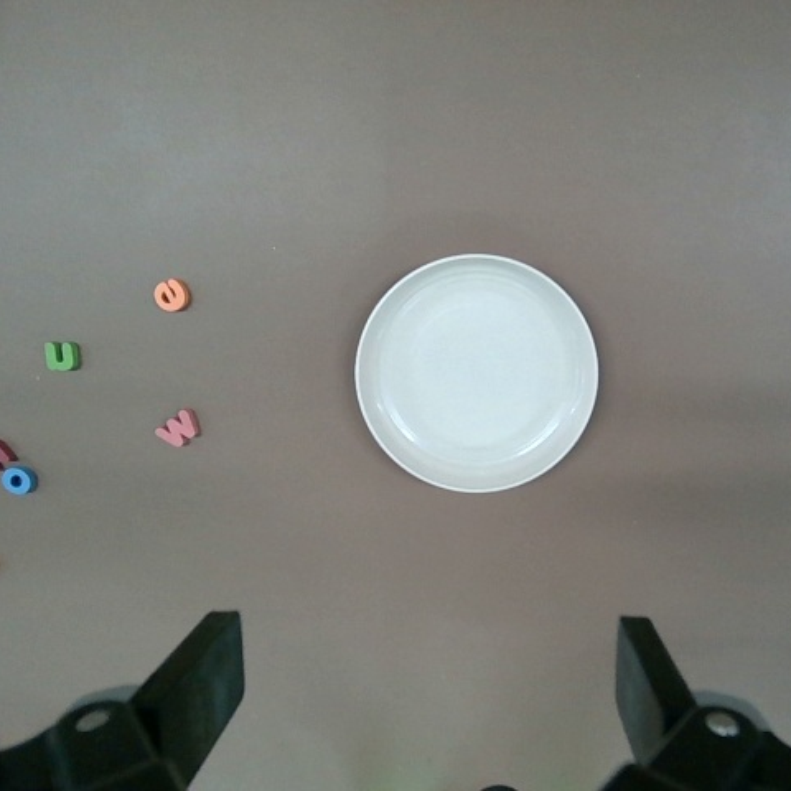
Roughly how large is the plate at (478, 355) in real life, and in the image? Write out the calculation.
True size ≈ 19.9 cm
Edge pixels: (391, 288), (561, 458)
Size in the image = √((561 - 391)² + (458 - 288)²) = 240 px
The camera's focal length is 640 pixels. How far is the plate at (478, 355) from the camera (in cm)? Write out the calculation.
Distance = focal length · true size / size in the image = 640 · 19.9 / 240 = 53.1 cm
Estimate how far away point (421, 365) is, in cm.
53.8
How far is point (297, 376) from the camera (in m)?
0.548
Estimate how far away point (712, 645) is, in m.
0.599
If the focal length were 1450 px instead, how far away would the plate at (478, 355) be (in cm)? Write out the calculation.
Distance = focal length · true size / size in the image = 1450 · 19.9 / 240 = 120.2 cm
